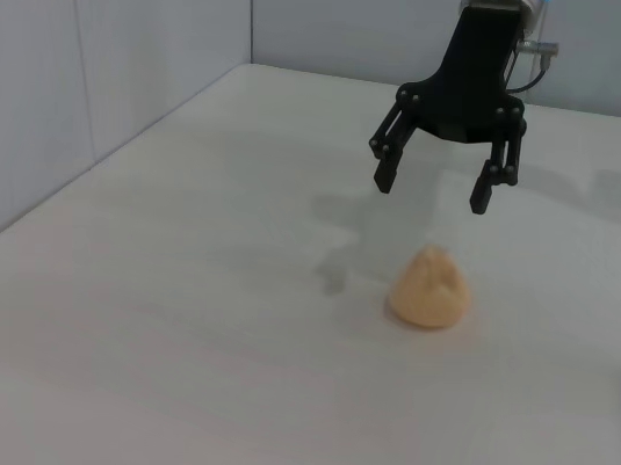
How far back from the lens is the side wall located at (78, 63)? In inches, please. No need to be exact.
25
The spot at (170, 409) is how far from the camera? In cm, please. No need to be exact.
43
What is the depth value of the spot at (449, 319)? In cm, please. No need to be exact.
51
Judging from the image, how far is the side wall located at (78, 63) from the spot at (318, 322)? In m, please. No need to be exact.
0.33
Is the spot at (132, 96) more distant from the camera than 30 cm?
yes
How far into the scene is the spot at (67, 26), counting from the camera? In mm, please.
617
